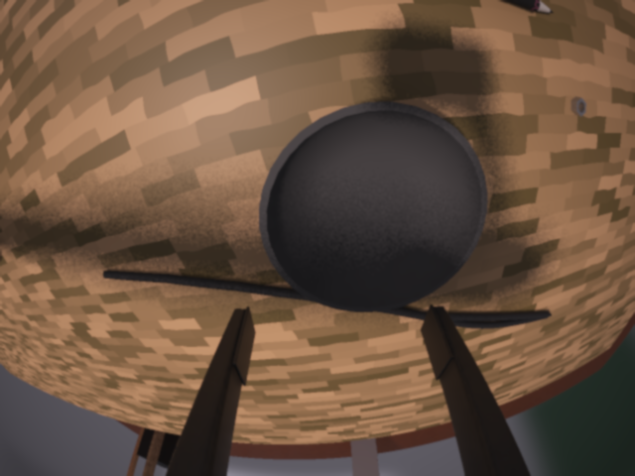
The nut located at (x=580, y=106) lies at roughly 8.9 centimetres from the camera.
Depth comparison of point (x=466, y=97) and point (x=361, y=316): the farther is point (x=361, y=316).
The bowl located at (x=373, y=206) sits 12.3 centimetres from the camera.
The z-distance from the camera to point (x=390, y=390) is 22.5 centimetres.
